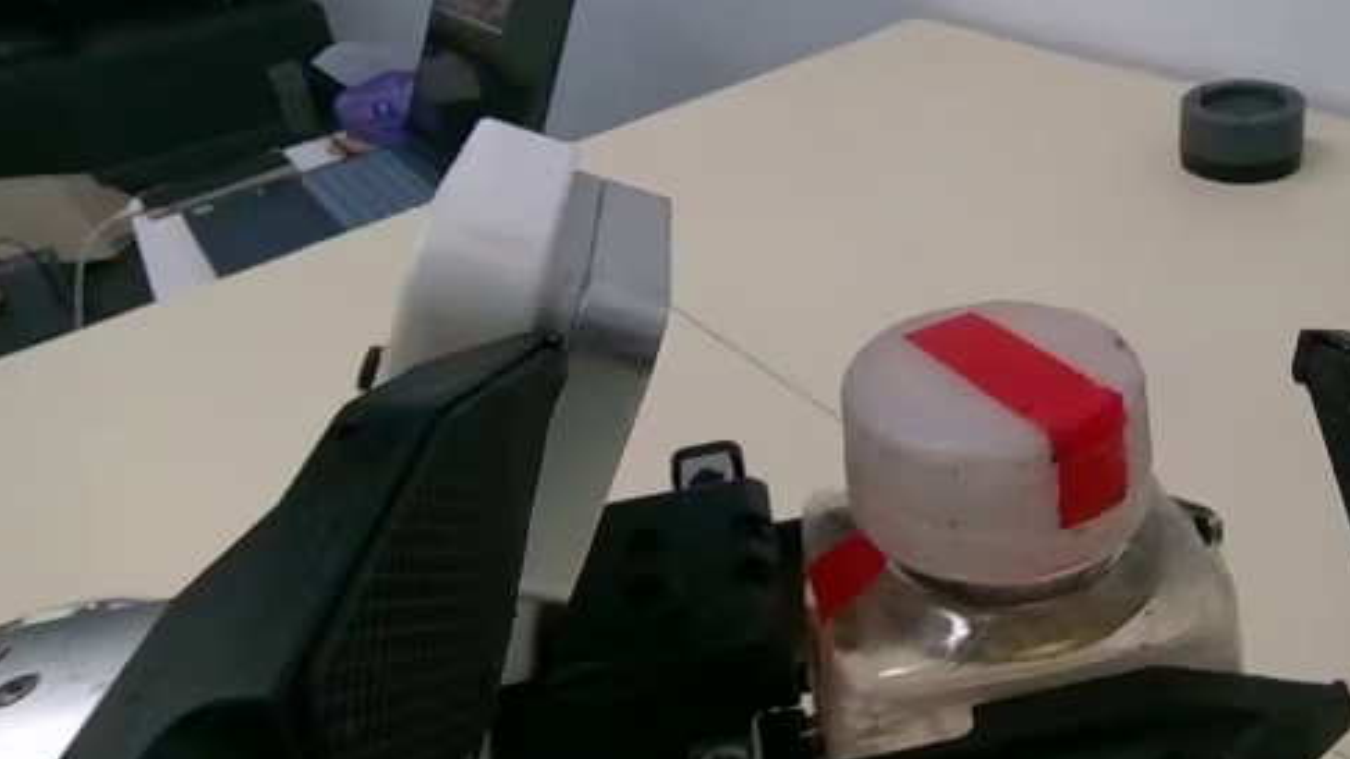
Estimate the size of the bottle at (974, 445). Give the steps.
True size: about 4.5 cm
Opposite edges: (942, 310), (1033, 687)
Size in pixels = sqrt((1033 - 942)^2 + (687 - 310)^2) = 388 px
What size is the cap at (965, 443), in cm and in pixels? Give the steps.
True size: about 3.4 cm
Opposite edges: (846, 443), (1149, 443)
Size in pixels = 1149 - 846 = 303 px
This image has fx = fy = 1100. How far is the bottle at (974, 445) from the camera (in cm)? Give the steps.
Depth = focal length * true size / size in pixels = 1100 * 4.5 / 388 = 12.8 cm
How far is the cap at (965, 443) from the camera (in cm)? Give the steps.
Depth = focal length * true size / size in pixels = 1100 * 3.4 / 303 = 12.3 cm
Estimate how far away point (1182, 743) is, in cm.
11.9
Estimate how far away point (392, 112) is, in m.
1.04
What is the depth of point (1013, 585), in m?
0.12
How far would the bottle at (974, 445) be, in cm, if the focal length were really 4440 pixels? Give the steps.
Depth = focal length * true size / size in pixels = 4440 * 4.5 / 388 = 51.5 cm
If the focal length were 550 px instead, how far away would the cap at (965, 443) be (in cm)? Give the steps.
Depth = focal length * true size / size in pixels = 550 * 3.4 / 303 = 6.2 cm
